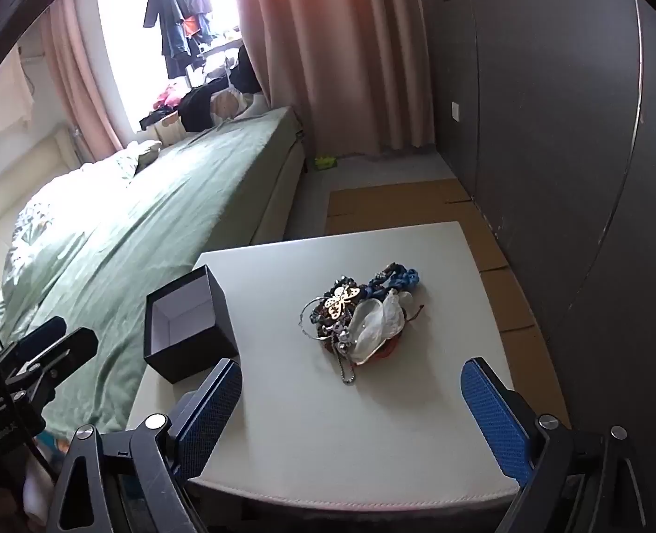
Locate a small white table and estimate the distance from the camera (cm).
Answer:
(391, 427), 21.6 cm

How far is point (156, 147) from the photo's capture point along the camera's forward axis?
144.7 centimetres

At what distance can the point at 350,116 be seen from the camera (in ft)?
4.821

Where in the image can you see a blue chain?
(398, 280)

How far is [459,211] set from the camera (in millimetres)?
1121

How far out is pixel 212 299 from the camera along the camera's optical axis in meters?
0.310

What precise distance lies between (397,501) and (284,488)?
96mm

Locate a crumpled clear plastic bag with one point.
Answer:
[378,323]

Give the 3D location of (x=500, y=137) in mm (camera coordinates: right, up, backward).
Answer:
(557, 438, -761)

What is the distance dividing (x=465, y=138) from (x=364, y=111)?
60.2 centimetres

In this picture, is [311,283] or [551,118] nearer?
[311,283]

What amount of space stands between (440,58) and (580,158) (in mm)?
1072

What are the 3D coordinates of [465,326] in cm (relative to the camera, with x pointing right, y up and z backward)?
(14.1, -6.1, -26.9)

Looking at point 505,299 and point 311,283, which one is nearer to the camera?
point 311,283

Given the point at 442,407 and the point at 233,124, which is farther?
the point at 233,124

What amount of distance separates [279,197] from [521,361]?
0.982 metres

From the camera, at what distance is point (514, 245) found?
31.26 inches

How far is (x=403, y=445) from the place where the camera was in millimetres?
201

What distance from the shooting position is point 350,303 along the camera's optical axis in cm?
29.6

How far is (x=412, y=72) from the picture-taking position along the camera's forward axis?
4.095 ft

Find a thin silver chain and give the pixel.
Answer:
[346,372]
